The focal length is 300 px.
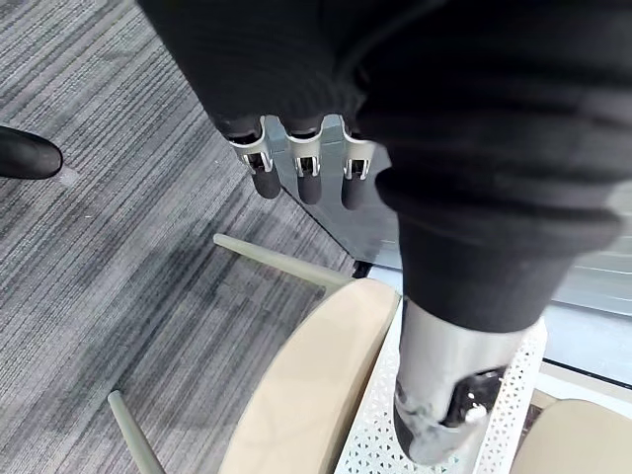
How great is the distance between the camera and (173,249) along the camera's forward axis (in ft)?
1.953

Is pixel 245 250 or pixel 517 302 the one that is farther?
pixel 245 250

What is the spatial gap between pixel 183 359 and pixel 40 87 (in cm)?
52.9

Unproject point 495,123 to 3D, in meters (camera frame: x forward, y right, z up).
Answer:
(0.041, 0.023, 0.017)

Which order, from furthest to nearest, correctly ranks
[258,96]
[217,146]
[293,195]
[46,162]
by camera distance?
1. [293,195]
2. [217,146]
3. [46,162]
4. [258,96]

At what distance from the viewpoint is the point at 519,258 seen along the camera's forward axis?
50mm

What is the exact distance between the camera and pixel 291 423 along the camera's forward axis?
0.307 metres

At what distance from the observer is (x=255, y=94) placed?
0.064m

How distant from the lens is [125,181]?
1.746 feet

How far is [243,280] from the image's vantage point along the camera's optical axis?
0.702 m

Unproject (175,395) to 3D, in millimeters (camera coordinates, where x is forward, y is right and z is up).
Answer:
(624, -310, -311)

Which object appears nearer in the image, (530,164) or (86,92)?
(530,164)

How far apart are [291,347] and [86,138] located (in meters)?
0.490

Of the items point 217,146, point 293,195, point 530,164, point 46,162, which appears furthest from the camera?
point 293,195

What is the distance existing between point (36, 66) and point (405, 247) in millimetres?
647

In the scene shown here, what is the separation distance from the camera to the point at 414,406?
10.1 cm

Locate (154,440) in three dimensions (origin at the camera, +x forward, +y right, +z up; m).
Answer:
(0.605, -0.343, -0.394)

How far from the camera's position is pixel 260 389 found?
11.12 inches

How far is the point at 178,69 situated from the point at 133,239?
331mm

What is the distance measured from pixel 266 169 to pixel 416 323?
0.125 metres

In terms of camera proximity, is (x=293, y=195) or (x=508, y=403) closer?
(x=508, y=403)

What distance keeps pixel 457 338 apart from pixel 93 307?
2.065 feet

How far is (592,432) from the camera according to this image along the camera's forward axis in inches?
16.71
